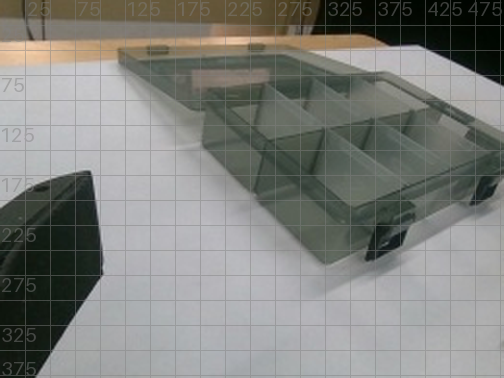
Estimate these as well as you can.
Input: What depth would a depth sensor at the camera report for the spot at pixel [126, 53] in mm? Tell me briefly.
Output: It's roughly 363 mm from the lens.
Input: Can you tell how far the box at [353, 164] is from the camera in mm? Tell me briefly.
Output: I'd estimate 245 mm.
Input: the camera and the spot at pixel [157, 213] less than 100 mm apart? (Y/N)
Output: N
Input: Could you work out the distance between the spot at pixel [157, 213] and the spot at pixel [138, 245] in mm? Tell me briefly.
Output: Approximately 25 mm.
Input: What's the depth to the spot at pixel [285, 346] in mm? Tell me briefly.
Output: Around 179 mm.
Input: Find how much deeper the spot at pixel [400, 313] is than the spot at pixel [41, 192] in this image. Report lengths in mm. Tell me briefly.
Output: The gap is 126 mm.
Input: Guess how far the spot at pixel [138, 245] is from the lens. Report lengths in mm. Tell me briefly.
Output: Looks like 207 mm.
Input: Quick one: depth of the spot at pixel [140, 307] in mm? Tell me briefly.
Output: About 180 mm from the camera.
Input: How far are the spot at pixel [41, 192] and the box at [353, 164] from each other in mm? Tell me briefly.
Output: I get 193 mm.
